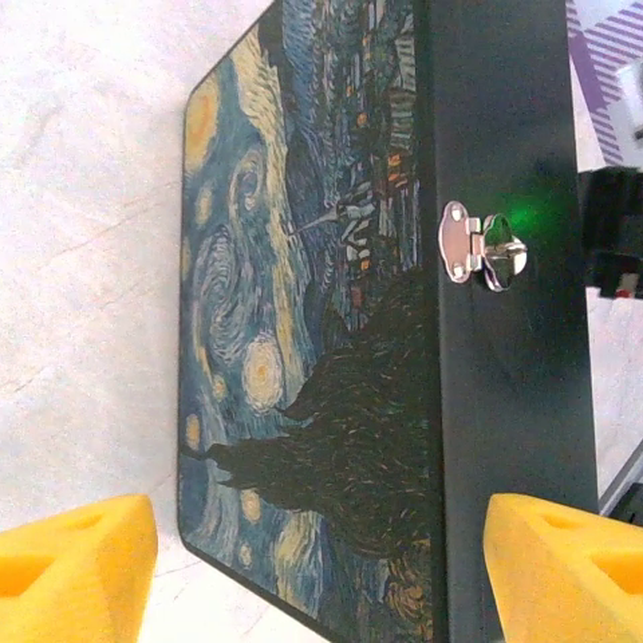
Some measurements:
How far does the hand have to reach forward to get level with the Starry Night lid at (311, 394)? Approximately 0.085 metres
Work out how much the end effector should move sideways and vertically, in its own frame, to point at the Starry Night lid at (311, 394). Left by 0.002 metres; down by 0.030 metres
